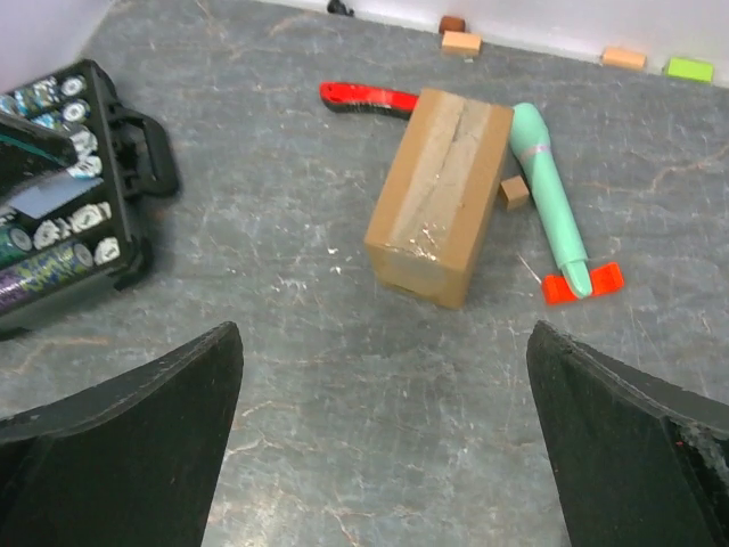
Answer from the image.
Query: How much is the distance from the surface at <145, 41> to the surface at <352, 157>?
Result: The segment joining the surface at <145, 41> and the surface at <352, 157> has a length of 15.6 in.
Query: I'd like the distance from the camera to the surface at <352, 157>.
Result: From the look of it, the surface at <352, 157> is 24.4 in from the camera.
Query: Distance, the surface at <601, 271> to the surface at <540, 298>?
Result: A string stretched from the surface at <601, 271> to the surface at <540, 298> would measure 2.6 in.
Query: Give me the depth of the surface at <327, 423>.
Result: Relative to the camera, the surface at <327, 423> sits at a depth of 19.8 in.
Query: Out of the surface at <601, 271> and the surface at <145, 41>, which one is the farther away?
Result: When the surface at <601, 271> and the surface at <145, 41> are compared by camera distance, the farther is the surface at <145, 41>.
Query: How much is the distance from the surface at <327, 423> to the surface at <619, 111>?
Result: The straight-line distance between the surface at <327, 423> and the surface at <619, 111> is 19.8 in.
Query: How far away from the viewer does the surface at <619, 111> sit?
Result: The range from the camera to the surface at <619, 111> is 23.1 in.
